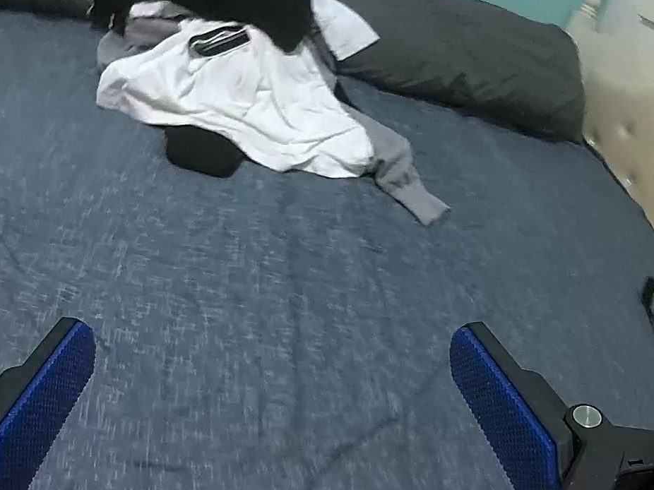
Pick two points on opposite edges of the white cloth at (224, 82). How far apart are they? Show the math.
True size ~ 37.6 cm
Endpoints: (141, 52), (366, 134)
Size in the image = sqrt((366 - 141)**2 + (134 - 52)**2) = 239 px
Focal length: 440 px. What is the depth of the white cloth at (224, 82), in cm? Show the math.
Distance = focal length * true size / size in the image = 440 * 37.6 / 239 = 69.2 cm
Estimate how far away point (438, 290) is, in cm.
51.0
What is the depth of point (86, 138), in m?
0.549
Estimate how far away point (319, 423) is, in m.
0.346
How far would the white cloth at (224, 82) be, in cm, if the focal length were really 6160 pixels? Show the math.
Distance = focal length * true size / size in the image = 6160 * 37.6 / 239 = 969.1 cm
